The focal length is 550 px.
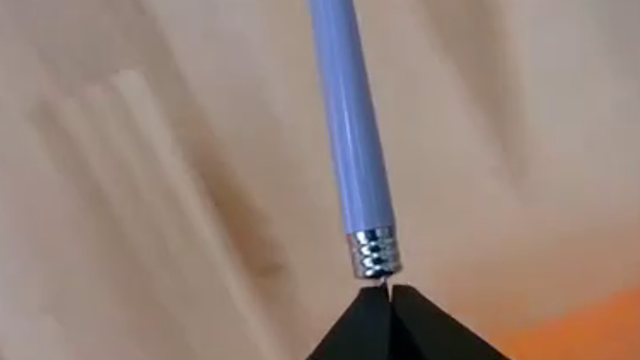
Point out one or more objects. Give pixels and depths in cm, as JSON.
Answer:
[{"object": "purple-blue handled spoon", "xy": [345, 94], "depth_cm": 10.6}]

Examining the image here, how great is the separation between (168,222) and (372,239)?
103 millimetres

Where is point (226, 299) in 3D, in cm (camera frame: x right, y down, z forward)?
(-3.2, 4.1, 18.8)

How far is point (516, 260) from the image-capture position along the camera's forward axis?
0.636 feet

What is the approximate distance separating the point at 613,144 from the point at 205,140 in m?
0.141

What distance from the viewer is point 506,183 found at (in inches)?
7.49

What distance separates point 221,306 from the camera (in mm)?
189

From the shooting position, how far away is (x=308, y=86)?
0.182 metres

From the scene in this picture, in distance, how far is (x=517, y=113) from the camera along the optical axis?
188mm

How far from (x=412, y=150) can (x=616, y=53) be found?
0.078m

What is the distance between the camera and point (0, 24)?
17.4 centimetres

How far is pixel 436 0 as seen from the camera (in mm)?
182

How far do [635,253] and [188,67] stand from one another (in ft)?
0.558

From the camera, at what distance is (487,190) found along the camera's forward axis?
190mm

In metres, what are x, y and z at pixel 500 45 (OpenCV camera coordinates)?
(0.060, -0.045, 0.185)
